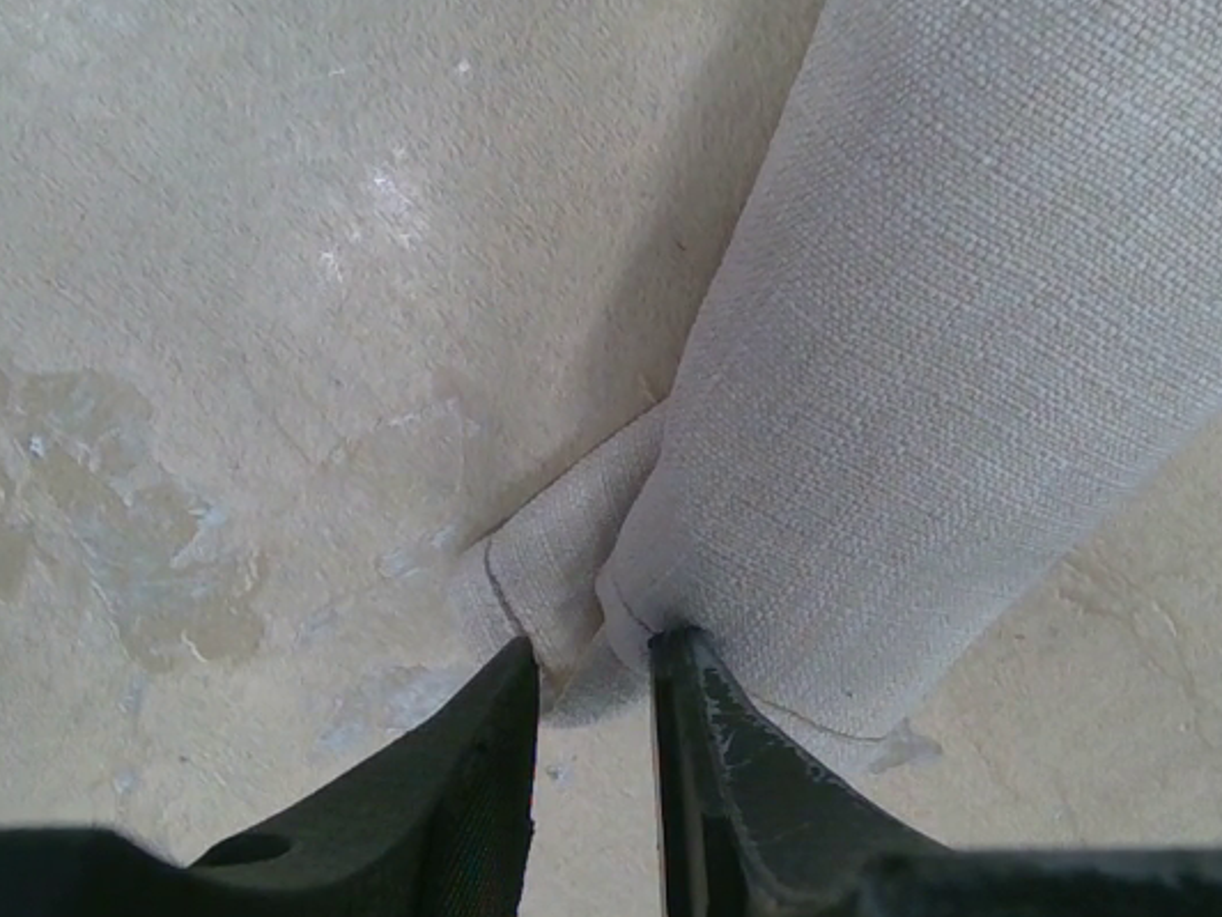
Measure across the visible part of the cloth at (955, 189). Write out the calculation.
Actual size ≈ 6.9 cm
Opposite edges: (814, 42), (1189, 434)
Size in pixels = √((1189 - 814)² + (434 - 42)²) = 542 px
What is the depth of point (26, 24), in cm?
11.9
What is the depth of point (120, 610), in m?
0.165
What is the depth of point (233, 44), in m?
0.122
